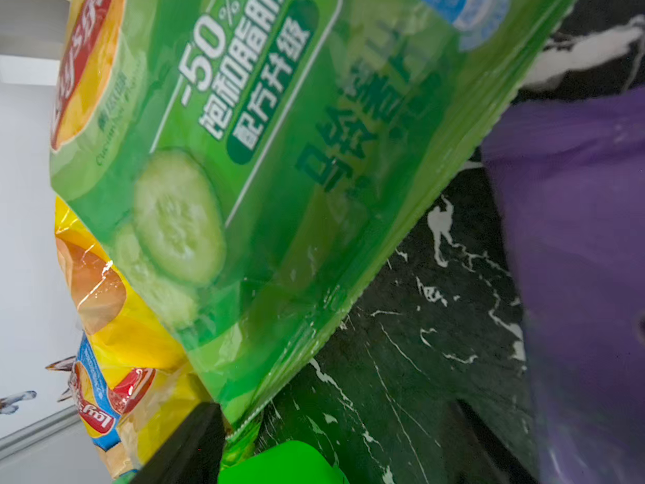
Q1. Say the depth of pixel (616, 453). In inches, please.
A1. ~3.3 inches.

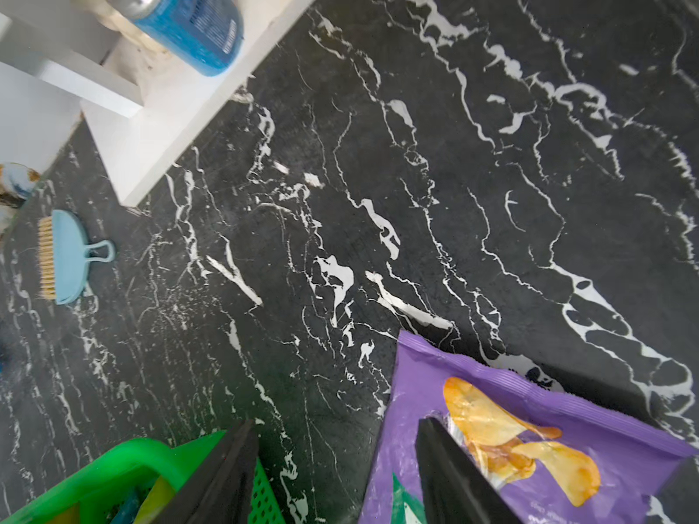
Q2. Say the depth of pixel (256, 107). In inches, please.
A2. ~11.0 inches.

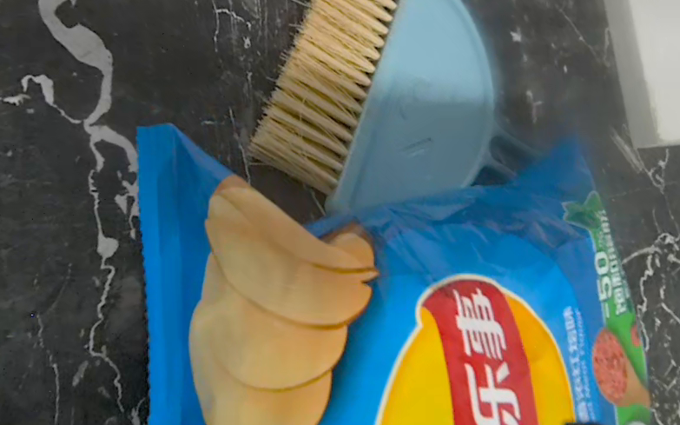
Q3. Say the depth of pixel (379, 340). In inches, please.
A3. ~5.9 inches.

